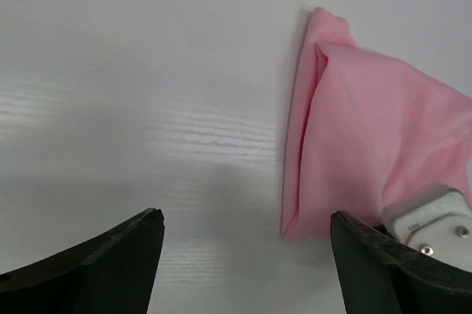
For a person standing where the camera is and facing the same way, which hand, left or right, is nearer to the pink t-shirt seen at (370,147)?
right
To centre the pink t-shirt seen at (370,147), which direction would be productive to pan, left or right?
right
